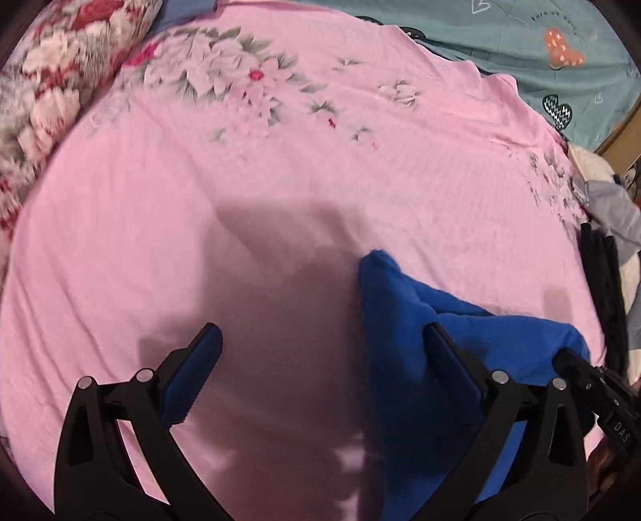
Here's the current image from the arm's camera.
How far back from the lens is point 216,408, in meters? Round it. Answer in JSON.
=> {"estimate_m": 0.10}
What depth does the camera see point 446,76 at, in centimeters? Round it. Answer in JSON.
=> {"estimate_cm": 27}
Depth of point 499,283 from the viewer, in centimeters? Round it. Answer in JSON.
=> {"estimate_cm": 17}
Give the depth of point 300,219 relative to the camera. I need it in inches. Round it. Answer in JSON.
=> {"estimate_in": 6}
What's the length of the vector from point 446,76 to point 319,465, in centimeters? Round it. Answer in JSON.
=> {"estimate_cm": 47}
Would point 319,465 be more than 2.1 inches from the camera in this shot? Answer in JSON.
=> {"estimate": true}
